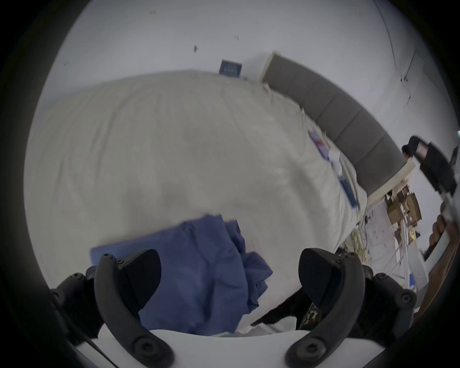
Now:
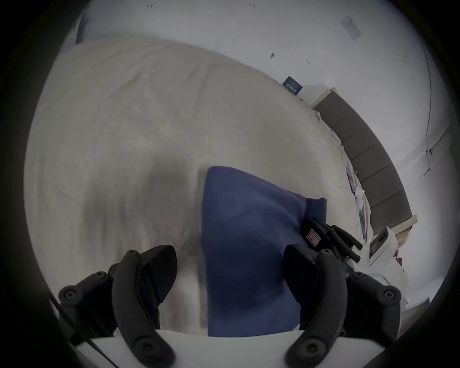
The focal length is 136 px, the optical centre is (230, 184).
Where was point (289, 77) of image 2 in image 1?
[223, 62]
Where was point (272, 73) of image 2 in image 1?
[203, 66]
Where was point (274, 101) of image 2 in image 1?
[190, 105]
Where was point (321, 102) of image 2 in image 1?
[267, 70]
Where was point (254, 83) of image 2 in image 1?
[167, 97]
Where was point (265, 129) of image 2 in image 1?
[161, 159]
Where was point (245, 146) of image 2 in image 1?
[133, 199]
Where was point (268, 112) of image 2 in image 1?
[173, 130]
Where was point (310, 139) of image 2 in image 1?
[241, 127]
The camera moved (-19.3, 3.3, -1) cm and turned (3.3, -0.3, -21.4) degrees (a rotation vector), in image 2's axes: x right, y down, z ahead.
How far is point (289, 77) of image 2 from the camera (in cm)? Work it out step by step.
Match in image 1: (223, 62)
Lens distortion: too large to triangulate
Depth by eye ≈ 81.4 cm
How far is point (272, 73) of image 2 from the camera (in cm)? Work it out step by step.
Match in image 1: (203, 66)
Lens distortion: too large to triangulate
Depth by eye ≈ 79.9 cm
